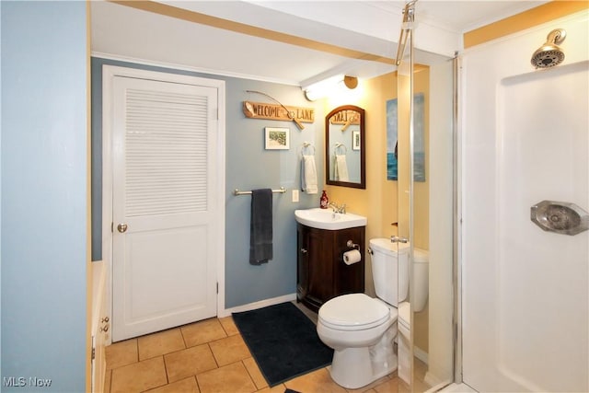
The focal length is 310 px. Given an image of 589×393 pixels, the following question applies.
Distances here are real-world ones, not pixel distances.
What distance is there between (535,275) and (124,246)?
274cm

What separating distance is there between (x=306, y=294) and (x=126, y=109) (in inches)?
86.7

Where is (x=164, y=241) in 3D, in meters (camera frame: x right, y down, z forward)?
(-1.10, 0.38, 2.66)

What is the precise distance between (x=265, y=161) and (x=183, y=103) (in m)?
0.88

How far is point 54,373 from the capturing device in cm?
89

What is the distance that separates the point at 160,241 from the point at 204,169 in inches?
27.9

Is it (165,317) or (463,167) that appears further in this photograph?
(165,317)

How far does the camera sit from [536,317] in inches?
63.8

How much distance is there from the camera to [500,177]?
173 centimetres

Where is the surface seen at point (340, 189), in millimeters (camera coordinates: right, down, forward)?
(456, -74, 3152)

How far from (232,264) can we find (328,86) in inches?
74.0

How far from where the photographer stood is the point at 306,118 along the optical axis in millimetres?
3188

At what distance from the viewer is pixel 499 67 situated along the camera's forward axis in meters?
1.67

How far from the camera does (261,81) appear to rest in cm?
296

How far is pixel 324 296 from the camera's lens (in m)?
2.74

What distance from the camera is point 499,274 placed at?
5.78ft

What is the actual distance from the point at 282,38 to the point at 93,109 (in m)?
1.49

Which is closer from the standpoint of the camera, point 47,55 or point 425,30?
point 47,55

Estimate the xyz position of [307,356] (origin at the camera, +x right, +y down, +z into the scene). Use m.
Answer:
(0.10, 1.18, 2.31)

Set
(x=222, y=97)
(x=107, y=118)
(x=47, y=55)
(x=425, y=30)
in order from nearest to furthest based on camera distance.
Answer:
1. (x=47, y=55)
2. (x=425, y=30)
3. (x=107, y=118)
4. (x=222, y=97)

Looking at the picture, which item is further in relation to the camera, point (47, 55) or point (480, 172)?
point (480, 172)

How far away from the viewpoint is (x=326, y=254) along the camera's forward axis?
8.86ft

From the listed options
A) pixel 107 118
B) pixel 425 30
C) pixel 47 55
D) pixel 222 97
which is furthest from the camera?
pixel 222 97
